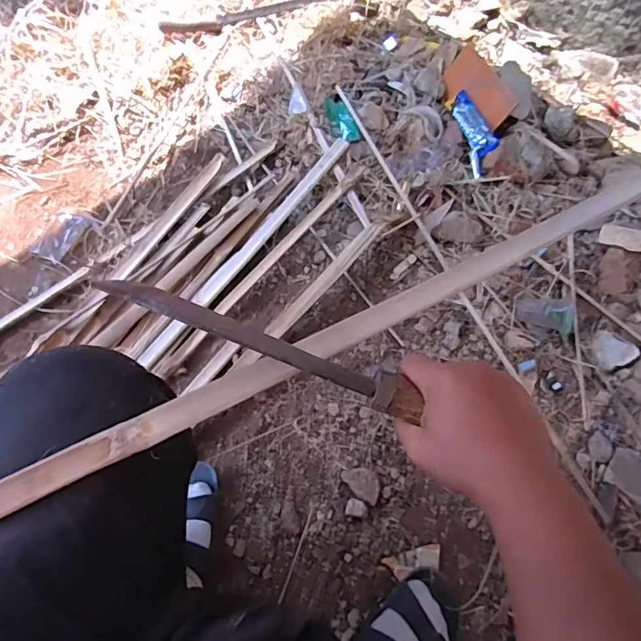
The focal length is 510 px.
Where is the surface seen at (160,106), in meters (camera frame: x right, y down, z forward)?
(-0.348, -0.466, 1.110)

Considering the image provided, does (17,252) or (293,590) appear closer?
(293,590)

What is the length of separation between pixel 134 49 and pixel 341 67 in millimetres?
463

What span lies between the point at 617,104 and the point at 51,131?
126.9cm

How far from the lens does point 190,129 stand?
1.09 meters

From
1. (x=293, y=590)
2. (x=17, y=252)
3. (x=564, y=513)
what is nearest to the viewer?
(x=564, y=513)

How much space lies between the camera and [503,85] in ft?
3.25

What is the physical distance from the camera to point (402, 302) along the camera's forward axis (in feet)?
1.38

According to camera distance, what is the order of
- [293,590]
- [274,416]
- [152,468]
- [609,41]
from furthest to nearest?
1. [609,41]
2. [274,416]
3. [293,590]
4. [152,468]

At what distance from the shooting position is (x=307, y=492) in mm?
784

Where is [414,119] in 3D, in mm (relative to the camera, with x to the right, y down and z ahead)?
(195, -417, 1057)

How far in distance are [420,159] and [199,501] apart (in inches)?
29.72

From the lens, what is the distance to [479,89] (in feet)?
3.41

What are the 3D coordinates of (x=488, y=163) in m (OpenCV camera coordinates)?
(0.329, -0.308, 0.999)

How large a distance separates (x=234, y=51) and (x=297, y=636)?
1157 mm

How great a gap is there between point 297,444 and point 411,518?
20.5cm

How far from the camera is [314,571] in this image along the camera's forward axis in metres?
0.73

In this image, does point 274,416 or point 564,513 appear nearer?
point 564,513

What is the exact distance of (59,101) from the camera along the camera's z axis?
1.08 m

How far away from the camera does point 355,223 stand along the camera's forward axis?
1.00 m

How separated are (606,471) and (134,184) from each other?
3.299ft

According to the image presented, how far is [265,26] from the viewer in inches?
46.02
